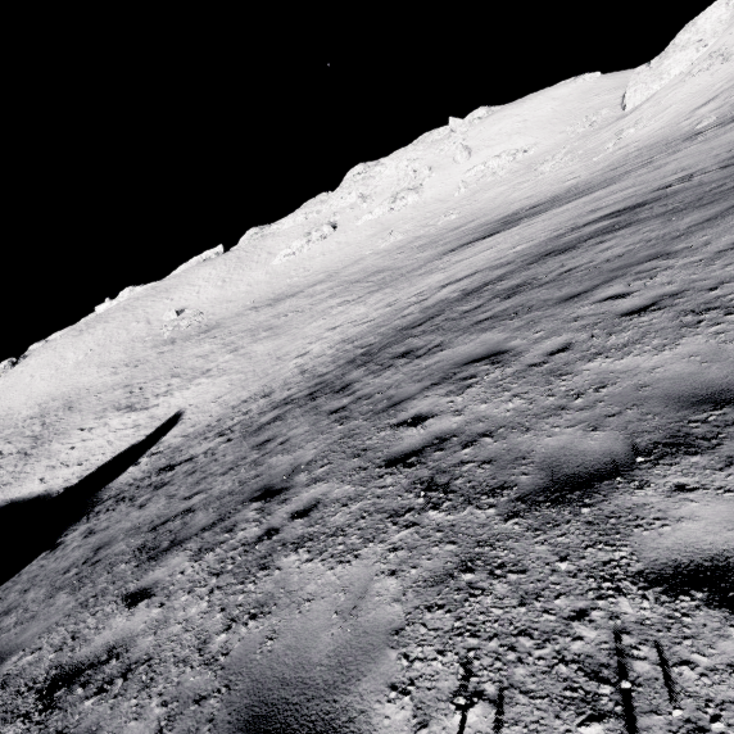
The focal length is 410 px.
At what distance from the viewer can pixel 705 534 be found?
7.61 ft

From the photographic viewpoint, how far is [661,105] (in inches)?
1699

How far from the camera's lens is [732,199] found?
942cm

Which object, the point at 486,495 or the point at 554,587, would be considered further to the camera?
the point at 486,495

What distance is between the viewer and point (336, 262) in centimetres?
6080

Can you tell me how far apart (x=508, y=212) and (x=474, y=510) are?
42.9m

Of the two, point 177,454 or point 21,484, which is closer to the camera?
point 177,454

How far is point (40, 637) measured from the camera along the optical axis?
5618 mm

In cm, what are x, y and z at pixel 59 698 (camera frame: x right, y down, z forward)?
(-290, 314, 398)

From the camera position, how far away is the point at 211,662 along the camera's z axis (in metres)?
3.32

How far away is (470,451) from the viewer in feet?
14.6

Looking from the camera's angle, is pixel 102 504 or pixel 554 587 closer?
pixel 554 587

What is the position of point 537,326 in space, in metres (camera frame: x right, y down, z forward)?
(3.02, -0.72, 7.16)

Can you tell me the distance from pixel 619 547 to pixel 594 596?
1.27ft

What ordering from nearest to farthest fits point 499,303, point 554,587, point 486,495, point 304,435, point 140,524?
point 554,587, point 486,495, point 304,435, point 140,524, point 499,303

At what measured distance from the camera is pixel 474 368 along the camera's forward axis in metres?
6.72

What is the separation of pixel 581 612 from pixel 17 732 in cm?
502

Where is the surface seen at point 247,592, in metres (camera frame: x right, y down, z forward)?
(-1.15, 2.18, 4.00)

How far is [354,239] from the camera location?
6506 cm

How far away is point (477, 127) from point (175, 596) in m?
81.7

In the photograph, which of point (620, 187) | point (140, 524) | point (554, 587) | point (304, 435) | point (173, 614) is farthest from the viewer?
point (620, 187)

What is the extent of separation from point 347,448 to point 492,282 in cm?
976

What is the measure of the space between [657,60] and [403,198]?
3562cm
